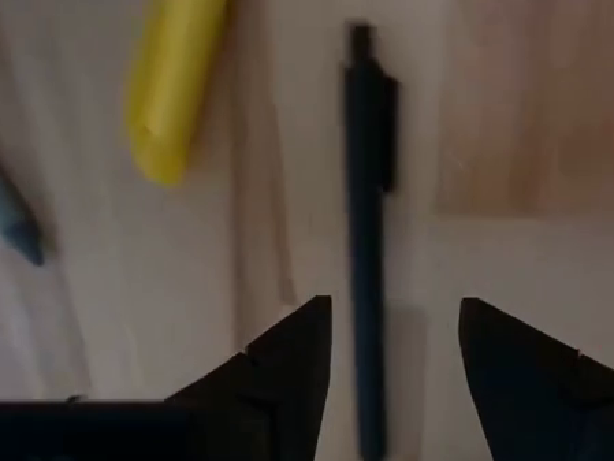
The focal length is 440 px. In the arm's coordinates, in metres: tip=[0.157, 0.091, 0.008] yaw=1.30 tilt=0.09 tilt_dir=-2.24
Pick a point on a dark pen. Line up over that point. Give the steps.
Dark pen: at (364, 200)
Going straight down, the gripper lands at: (404, 281)
Offset right in the image ≈ -0.012 m
Offset up in the image ≈ 0.026 m
Image right, in the arm's axes = (cos(yaw), sin(yaw)) = (cos(1.30), sin(1.30)) = (0.267, 0.964)
Image up, in the arm's axes = (-sin(yaw), cos(yaw)) = (-0.964, 0.267)
Move = offset right × image right + offset up × image up = -0.012 × (0.267, 0.964) + 0.026 × (-0.964, 0.267) = (-0.028, -0.005) m
New position = tip + move = (0.157, 0.091) + (-0.028, -0.005) = (0.129, 0.086) m
Length of the move = √((-0.028)² + (-0.005)²) = 0.028 m
Lined up already (within 0.02 m)? 0.028 ≥ 0.02, so no
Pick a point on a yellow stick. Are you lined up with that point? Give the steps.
Yellow stick: at (175, 84)
Going straight down, the gripper lands at: (404, 281)
Offset right in the image ≈ -0.057 m
Offset up in the image ≈ 0.057 m
Image right, in the arm's axes = (cos(yaw), sin(yaw)) = (cos(1.30), sin(1.30)) = (0.267, 0.964)
Image up, in the arm's axes = (-sin(yaw), cos(yaw)) = (-0.964, 0.267)
Move = offset right × image right + offset up × image up = -0.057 × (0.267, 0.964) + 0.057 × (-0.964, 0.267) = (-0.070, -0.040) m
New position = tip + move = (0.157, 0.091) + (-0.070, -0.040) = (0.087, 0.051) m
Length of the move = √((-0.070)² + (-0.040)²) = 0.081 m
Lined up (within 0.02 m)? 0.081 ≥ 0.02, so no
